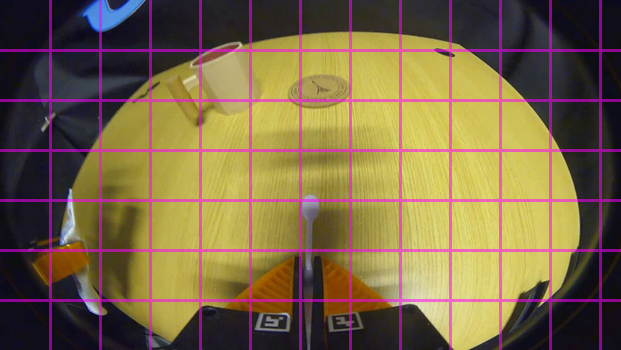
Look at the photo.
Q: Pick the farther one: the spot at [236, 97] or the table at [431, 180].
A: The spot at [236, 97].
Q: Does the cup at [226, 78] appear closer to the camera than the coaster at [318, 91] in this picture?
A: Yep.
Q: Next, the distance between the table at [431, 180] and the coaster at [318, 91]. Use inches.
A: About 8.3 inches.
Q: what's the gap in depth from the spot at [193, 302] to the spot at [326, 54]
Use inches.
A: About 8.4 inches.
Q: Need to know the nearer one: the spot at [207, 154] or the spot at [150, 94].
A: The spot at [207, 154].
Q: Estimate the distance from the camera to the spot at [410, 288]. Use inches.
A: About 5.3 inches.
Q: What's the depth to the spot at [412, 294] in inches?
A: About 5.1 inches.
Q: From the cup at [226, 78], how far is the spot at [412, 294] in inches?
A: About 13.3 inches.
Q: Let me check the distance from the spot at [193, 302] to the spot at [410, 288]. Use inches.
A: About 8.2 inches.
